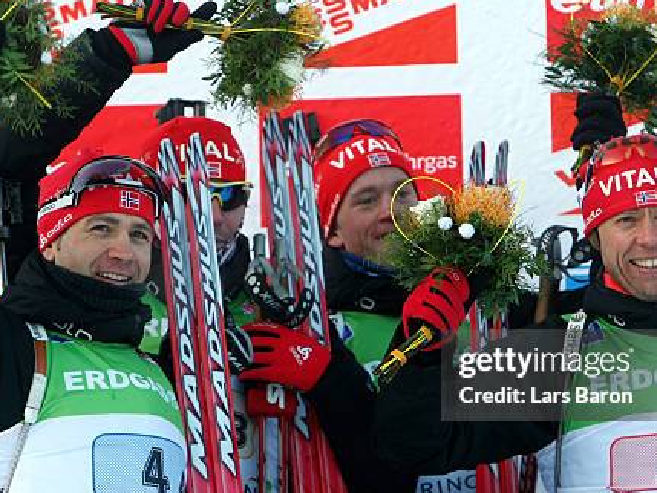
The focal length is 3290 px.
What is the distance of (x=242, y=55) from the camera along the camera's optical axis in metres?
8.63

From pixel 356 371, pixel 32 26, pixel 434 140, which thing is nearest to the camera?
pixel 32 26

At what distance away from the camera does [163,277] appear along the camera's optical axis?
9.36m

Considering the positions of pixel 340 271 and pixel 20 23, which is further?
pixel 340 271

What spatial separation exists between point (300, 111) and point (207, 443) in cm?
264

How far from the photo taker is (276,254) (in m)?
9.62

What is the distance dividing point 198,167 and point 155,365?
107 cm

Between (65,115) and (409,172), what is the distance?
2358 millimetres

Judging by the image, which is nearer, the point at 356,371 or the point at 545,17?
the point at 356,371

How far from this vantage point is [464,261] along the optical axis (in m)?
8.25

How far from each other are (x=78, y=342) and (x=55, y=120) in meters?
0.59

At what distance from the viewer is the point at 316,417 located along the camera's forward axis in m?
9.06

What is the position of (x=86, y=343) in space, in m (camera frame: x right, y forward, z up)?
(-0.57, 7.77, -0.23)

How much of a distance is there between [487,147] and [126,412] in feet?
12.5

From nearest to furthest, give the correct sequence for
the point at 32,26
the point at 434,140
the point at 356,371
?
the point at 32,26 < the point at 356,371 < the point at 434,140

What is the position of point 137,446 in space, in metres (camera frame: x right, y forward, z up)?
(-0.44, 7.51, -0.46)

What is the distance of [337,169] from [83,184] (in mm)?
2102

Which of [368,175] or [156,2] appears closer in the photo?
[156,2]

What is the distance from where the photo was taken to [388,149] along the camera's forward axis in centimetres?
1013

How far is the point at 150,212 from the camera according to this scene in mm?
8271

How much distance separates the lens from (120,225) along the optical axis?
8115 millimetres

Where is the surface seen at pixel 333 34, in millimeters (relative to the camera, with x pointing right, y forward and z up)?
(16, 11248, 726)

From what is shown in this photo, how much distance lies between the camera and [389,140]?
10.3 meters
